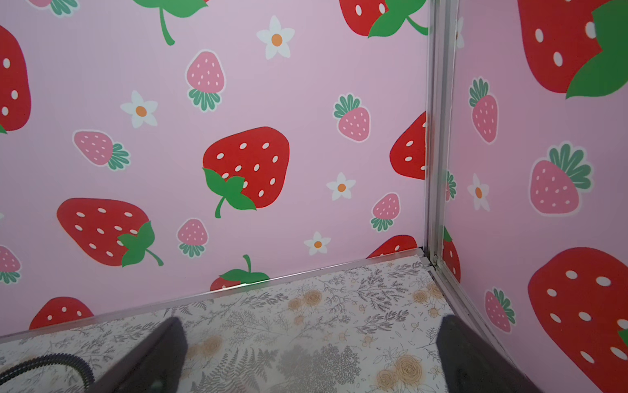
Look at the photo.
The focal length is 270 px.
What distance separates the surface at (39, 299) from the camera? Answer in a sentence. The surface at (39, 299) appears at a camera distance of 65.7 cm.
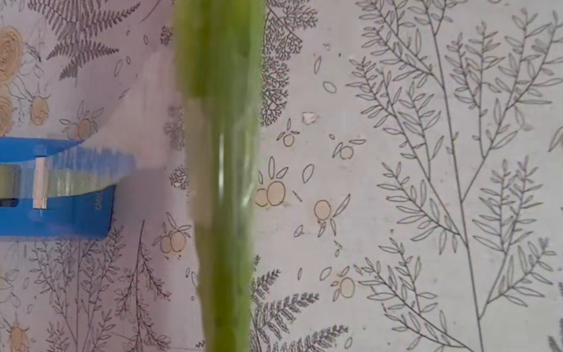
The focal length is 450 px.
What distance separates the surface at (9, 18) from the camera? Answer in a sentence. The surface at (9, 18) appears at a camera distance of 29.8 cm.
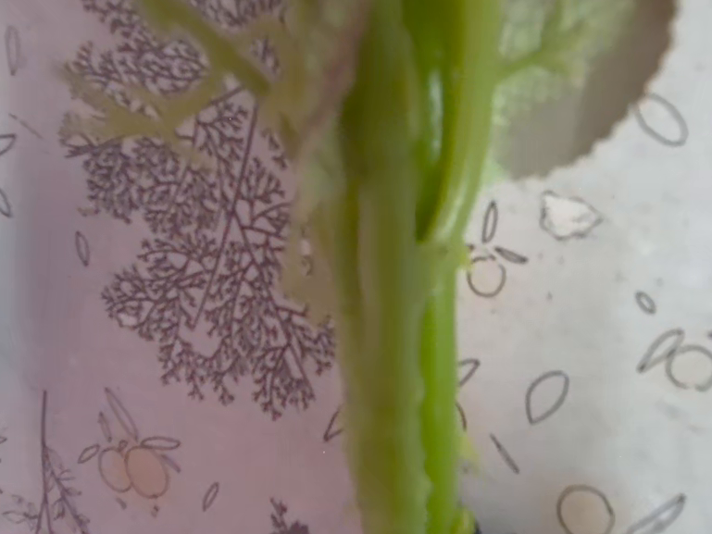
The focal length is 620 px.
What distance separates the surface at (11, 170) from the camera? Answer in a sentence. The surface at (11, 170) appears at a camera distance of 11.4 cm.
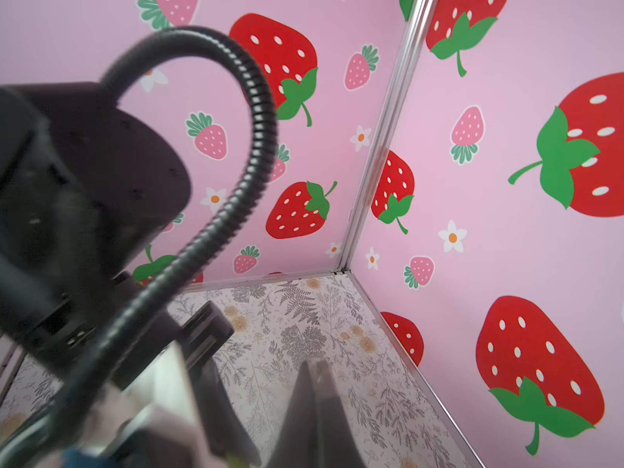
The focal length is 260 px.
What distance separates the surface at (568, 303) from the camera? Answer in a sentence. The surface at (568, 303) appears at a camera distance of 36.9 cm.
